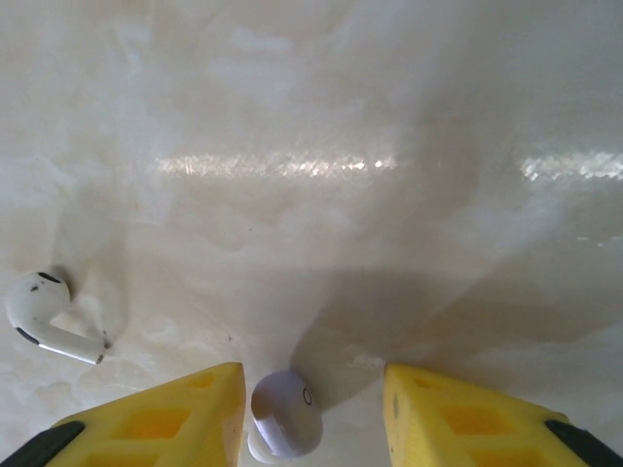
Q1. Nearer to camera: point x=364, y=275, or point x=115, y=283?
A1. Point x=364, y=275.

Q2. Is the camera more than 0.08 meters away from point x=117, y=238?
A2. Yes.

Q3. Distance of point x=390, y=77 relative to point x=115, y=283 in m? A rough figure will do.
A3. 0.09 meters.

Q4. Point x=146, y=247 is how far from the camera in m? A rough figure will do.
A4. 0.10 meters.

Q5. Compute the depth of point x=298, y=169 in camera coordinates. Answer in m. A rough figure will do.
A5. 0.08 meters.

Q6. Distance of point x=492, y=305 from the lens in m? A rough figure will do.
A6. 0.08 meters.

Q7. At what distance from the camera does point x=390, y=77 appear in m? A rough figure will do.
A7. 0.07 meters.

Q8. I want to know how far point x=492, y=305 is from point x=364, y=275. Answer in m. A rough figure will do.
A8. 0.03 meters.

